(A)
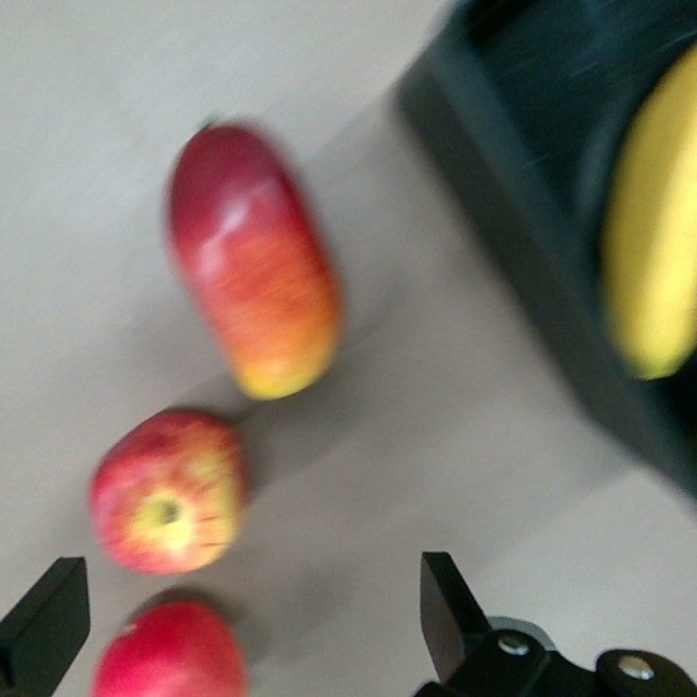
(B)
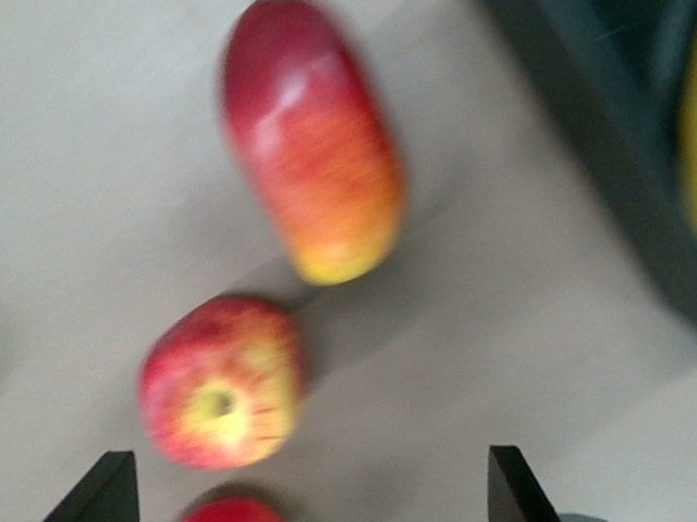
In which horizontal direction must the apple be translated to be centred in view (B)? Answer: right
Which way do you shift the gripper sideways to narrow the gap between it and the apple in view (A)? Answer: left
